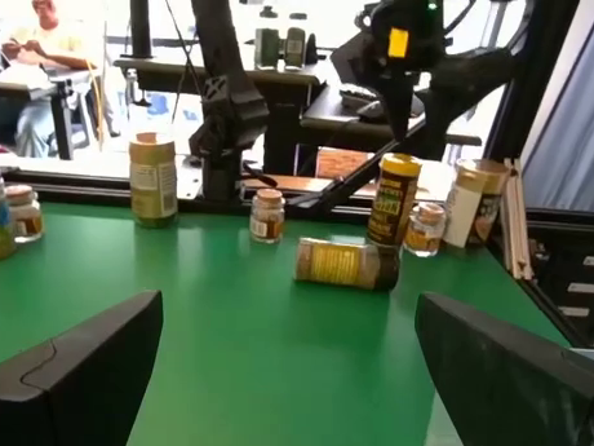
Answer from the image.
Moving from the yellow-lidded spice jar at (399, 166) to the small spice jar at (267, 201), does the horizontal pixel coordinate increase?
a. no b. yes
a
Would it be false to say the small spice jar at (267, 201) is to the left of the yellow-lidded spice jar at (399, 166) from the camera's view?
a. yes b. no
b
